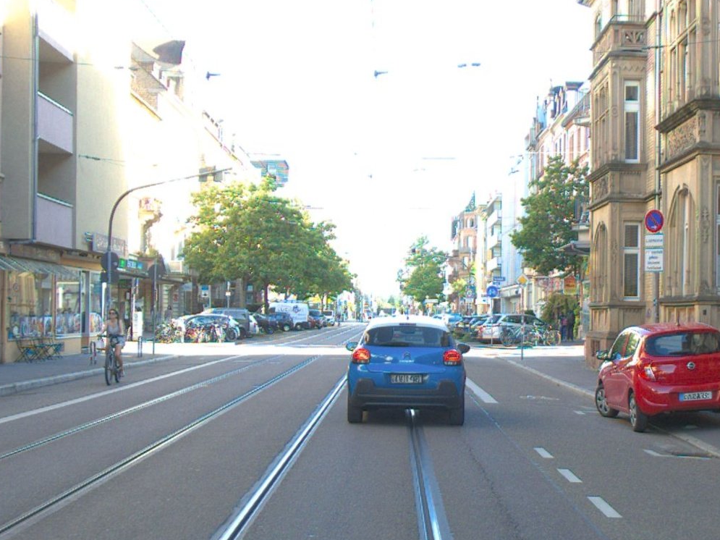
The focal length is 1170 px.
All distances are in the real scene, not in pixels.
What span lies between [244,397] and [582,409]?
6.20 metres

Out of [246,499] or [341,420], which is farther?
[341,420]

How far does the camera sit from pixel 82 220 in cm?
3831

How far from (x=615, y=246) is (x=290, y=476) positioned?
22244mm

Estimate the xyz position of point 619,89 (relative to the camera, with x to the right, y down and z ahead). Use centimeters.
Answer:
(715, -475, 3202)

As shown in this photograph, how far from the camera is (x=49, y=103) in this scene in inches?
1390

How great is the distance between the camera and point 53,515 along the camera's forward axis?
29.3 ft

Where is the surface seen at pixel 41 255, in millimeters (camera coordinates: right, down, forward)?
(-9508, -397, 35678)

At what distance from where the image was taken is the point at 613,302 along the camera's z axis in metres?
31.8

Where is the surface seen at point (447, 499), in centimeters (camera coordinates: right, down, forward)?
(74, 184, 976)

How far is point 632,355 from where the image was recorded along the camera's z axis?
1711 centimetres

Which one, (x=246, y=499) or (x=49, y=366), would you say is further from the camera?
(x=49, y=366)

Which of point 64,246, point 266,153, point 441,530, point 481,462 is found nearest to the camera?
point 441,530

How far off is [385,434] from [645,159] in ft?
63.0

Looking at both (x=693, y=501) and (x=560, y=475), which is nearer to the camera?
(x=693, y=501)

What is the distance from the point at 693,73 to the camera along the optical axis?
23.6m

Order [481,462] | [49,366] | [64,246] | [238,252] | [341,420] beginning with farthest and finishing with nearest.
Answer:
1. [238,252]
2. [64,246]
3. [49,366]
4. [341,420]
5. [481,462]

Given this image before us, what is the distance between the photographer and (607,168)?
105 feet

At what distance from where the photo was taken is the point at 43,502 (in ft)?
31.7

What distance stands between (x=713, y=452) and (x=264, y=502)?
7.07 meters

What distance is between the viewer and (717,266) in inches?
887

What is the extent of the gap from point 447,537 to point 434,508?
51.4 inches

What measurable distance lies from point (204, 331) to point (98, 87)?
67.9 ft
